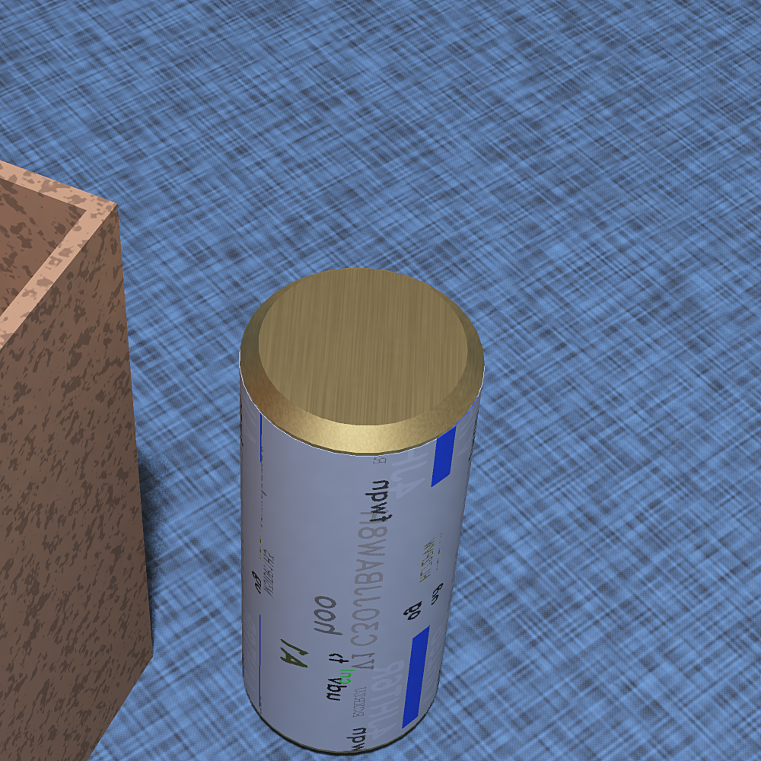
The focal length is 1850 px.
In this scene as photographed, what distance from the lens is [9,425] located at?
360 mm

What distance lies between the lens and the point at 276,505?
0.409m

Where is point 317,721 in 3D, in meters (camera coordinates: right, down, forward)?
(-0.016, 0.086, 0.469)

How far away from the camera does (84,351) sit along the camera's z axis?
15.01 inches

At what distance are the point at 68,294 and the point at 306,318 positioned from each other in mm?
59

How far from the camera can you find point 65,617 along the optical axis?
1.400 feet

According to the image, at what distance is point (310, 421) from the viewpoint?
0.385 m

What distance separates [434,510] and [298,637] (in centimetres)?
5.6

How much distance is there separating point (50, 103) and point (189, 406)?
0.145m

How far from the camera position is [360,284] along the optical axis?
409 mm

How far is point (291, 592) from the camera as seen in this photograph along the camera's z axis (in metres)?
0.430

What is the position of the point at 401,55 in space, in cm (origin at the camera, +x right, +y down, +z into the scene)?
(0.8, -11.7, 66.7)

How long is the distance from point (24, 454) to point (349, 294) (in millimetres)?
81

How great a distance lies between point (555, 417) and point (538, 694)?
97 mm

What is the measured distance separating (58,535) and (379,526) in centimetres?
7.0

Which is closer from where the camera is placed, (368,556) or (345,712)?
(368,556)

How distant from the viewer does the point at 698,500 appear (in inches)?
21.41

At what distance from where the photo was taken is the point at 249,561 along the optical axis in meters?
0.440

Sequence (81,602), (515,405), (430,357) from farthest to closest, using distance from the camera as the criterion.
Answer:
1. (515,405)
2. (81,602)
3. (430,357)

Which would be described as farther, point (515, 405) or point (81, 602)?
point (515, 405)

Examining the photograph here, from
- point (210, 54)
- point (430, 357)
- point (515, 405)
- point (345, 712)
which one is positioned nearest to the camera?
point (430, 357)

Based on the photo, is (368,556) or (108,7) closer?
(368,556)

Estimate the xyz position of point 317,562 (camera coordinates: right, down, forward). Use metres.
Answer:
(-0.014, 0.041, 0.416)
